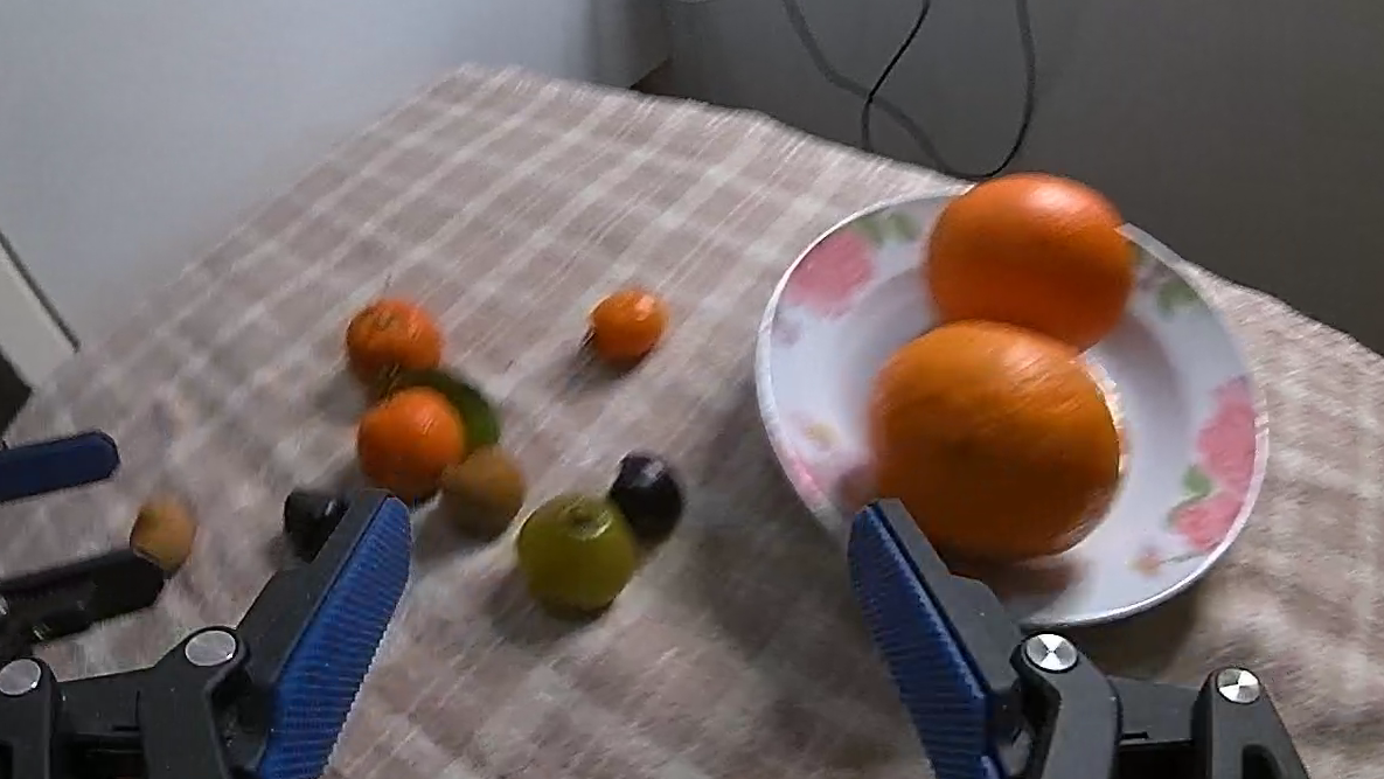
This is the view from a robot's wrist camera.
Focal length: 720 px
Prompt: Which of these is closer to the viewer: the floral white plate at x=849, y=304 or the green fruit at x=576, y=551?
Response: The green fruit.

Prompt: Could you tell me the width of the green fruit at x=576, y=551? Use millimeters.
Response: Approx. 34 millimeters.

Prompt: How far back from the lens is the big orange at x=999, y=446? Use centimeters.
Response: Approx. 14.3 centimeters.

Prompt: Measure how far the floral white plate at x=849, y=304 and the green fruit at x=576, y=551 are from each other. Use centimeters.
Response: Approx. 12.9 centimeters.

